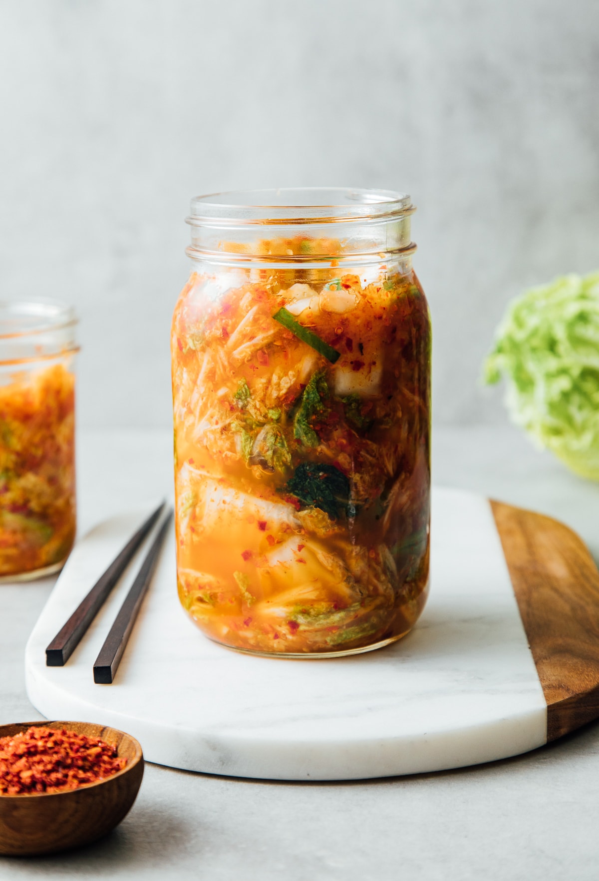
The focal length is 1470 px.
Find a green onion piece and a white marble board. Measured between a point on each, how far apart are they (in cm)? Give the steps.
Green onion piece: at (306, 335), depth ≈ 52.9 cm
White marble board: at (307, 700), depth ≈ 52.9 cm
Difference across the image ≈ 13.1 cm
Depth difference = 52.9 - 52.9 = 0.0 cm
Total distance = √(difference across the image² + depth difference²) = √(13.1² + 0.0²) = 13.1 cm
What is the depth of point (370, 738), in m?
0.500
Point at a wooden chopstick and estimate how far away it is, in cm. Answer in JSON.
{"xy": [129, 612], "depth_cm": 59.6}
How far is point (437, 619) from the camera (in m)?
0.605
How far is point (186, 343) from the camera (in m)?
0.558
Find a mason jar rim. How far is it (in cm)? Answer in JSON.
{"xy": [299, 206], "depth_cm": 53.8}
